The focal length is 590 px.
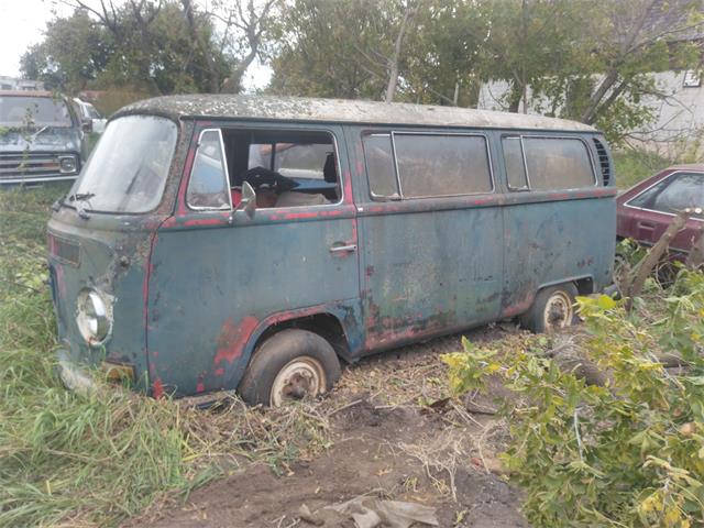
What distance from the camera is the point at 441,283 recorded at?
4.58m

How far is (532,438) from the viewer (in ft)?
7.77

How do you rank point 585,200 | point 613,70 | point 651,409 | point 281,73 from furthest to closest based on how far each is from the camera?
point 281,73, point 613,70, point 585,200, point 651,409

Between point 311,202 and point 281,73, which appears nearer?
point 311,202

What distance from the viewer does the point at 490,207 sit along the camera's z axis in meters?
4.87

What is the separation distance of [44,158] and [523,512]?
975cm

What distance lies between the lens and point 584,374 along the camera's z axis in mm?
4070

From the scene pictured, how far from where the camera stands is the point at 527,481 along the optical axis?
247 centimetres

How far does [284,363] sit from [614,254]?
13.8 feet

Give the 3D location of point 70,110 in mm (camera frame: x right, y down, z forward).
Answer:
(-5047, -2756, 10539)

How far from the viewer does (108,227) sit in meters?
3.27

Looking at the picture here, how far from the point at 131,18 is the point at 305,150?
5826mm

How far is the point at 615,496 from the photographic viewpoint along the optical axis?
229cm

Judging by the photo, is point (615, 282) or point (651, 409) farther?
point (615, 282)

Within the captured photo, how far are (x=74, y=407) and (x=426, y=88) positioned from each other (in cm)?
893

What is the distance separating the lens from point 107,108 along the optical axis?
17.6 metres

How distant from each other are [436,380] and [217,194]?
221cm

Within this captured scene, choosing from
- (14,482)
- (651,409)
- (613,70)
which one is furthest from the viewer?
(613,70)

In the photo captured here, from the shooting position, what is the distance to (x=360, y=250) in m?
4.03

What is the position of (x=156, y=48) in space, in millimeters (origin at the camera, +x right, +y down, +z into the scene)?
(-3010, -3315, 9047)

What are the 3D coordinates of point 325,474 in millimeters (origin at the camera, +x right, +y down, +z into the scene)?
(-147, 1147, 3195)

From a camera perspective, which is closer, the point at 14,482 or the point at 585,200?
the point at 14,482

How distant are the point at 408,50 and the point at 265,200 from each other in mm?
7222
